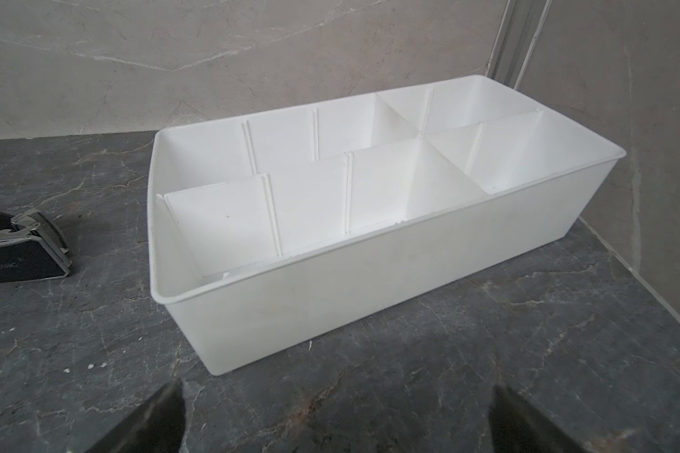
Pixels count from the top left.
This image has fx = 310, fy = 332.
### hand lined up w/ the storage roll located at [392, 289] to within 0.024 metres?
no

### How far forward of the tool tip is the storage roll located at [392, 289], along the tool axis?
0.105 metres

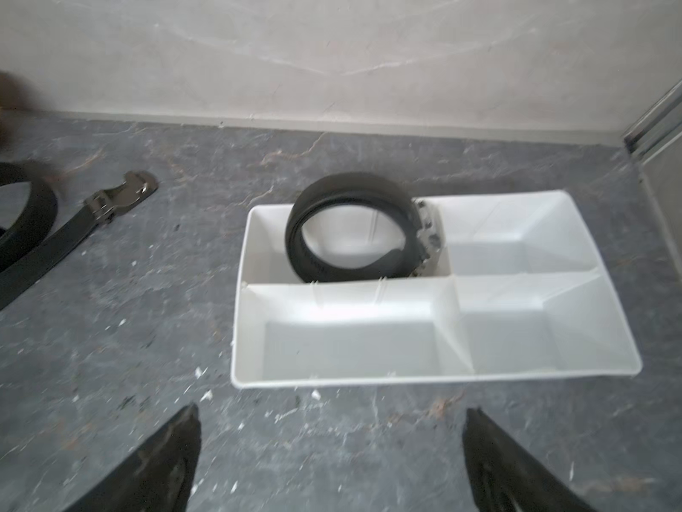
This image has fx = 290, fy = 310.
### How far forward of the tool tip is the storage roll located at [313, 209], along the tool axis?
0.179 metres

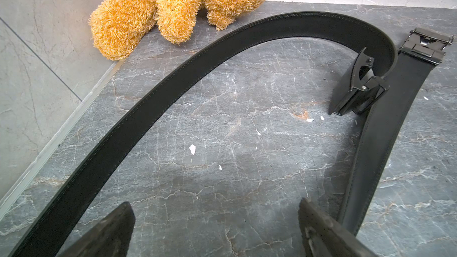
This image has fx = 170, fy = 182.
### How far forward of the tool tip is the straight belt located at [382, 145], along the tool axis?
0.068 metres

